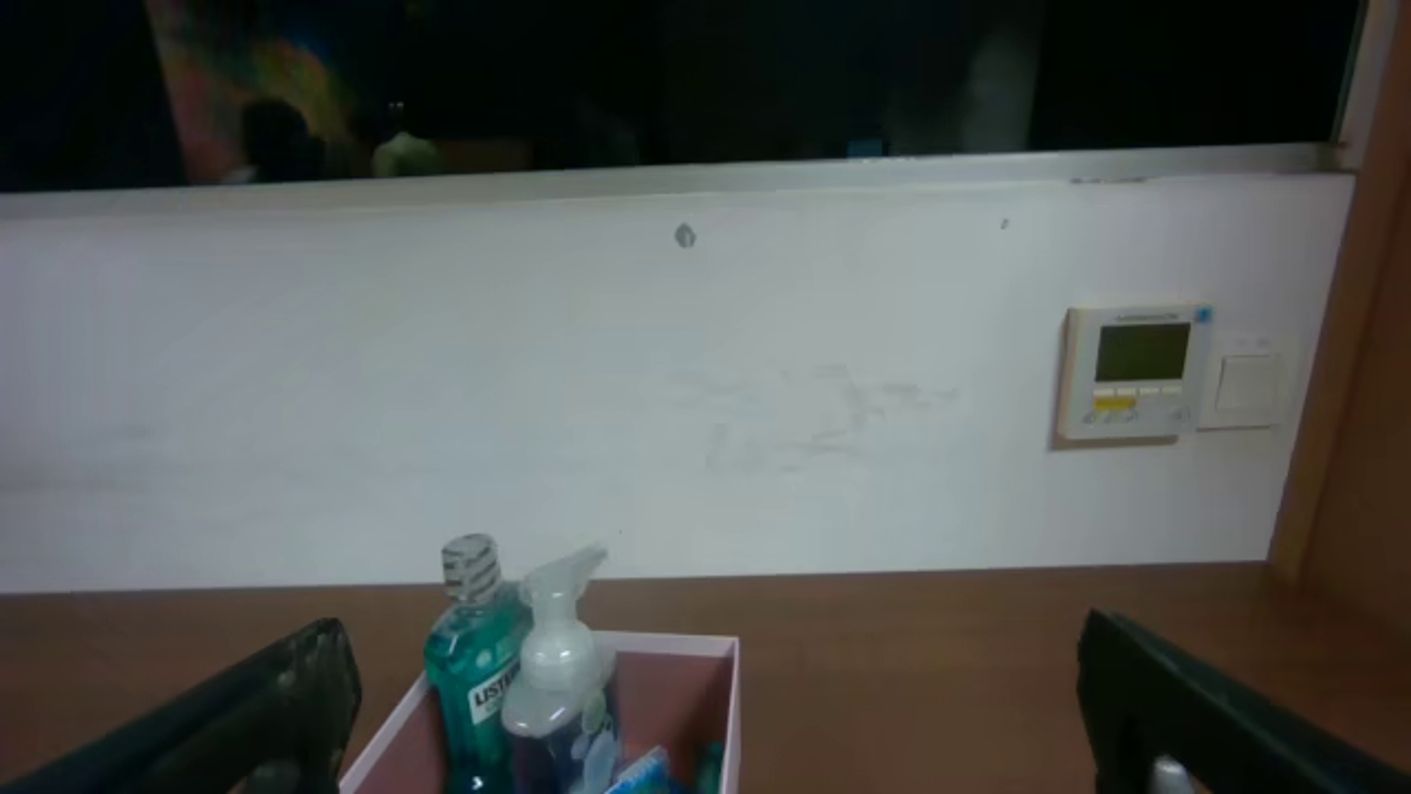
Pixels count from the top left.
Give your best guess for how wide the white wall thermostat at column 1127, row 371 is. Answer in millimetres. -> About 129 millimeters
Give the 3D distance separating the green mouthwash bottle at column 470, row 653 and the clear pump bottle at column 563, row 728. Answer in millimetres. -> About 70 millimeters
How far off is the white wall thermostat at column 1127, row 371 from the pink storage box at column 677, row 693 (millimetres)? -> About 488 millimeters
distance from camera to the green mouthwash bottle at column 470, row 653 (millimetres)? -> About 414 millimeters
